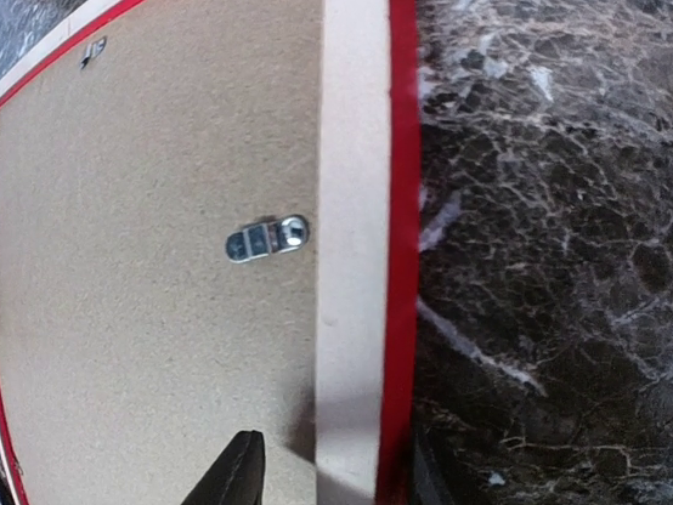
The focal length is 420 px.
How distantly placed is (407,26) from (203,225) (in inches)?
3.24

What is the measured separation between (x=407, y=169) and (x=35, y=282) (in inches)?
8.44

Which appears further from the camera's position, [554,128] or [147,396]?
[147,396]

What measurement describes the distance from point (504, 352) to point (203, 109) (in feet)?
0.366

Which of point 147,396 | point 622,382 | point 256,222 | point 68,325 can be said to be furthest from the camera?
point 68,325

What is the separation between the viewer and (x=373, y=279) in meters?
0.087

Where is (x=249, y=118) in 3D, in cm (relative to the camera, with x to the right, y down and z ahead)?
(-2.5, -3.9, 11.4)

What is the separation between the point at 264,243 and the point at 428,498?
0.077m

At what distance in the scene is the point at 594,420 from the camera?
0.253 ft

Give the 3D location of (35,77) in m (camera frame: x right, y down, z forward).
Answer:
(-0.187, -0.107, 0.195)

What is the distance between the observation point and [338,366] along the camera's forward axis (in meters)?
0.091

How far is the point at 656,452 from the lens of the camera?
2.72 inches

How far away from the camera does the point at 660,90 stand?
0.067 metres

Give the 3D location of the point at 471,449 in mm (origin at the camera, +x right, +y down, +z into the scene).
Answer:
(33, 49, 91)

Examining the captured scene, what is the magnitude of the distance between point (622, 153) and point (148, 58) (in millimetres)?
158

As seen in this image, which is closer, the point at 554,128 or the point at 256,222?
the point at 554,128

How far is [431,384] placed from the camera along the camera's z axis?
0.096 metres

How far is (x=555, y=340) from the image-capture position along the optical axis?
0.082 meters

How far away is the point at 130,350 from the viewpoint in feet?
0.482

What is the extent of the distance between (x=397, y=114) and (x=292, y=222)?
0.131 ft

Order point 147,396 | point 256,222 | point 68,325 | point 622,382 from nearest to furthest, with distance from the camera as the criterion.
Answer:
point 622,382, point 256,222, point 147,396, point 68,325

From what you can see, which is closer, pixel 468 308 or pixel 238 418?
pixel 468 308

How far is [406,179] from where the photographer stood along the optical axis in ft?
0.292
